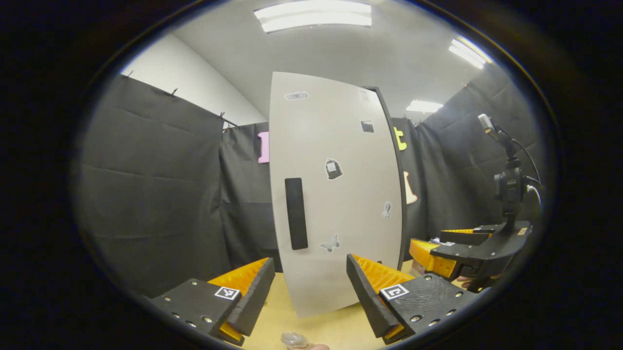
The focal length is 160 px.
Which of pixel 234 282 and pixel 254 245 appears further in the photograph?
pixel 254 245

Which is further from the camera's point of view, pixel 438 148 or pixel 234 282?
pixel 438 148

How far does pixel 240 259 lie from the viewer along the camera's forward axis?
0.729 metres

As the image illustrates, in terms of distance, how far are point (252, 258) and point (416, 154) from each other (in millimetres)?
1291

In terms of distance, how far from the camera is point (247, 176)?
819mm

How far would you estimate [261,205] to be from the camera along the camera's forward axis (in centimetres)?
78.5

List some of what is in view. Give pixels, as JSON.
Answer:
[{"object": "white ceiling", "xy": [351, 53]}]

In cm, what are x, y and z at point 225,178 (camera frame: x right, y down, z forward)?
(-50.7, 0.4, 82.5)

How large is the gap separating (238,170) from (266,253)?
55.5cm

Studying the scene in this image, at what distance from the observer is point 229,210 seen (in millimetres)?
793

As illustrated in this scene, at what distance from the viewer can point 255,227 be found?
768 mm

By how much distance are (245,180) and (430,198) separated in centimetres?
117.9

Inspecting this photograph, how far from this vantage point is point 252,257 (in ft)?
2.392

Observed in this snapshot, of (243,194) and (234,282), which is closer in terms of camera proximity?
(234,282)

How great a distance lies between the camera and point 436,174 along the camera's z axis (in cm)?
83.7

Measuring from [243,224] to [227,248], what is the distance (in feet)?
0.752

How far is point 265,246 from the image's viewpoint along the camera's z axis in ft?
2.436

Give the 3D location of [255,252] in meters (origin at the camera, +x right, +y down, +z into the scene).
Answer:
(-0.308, 0.471, 0.735)
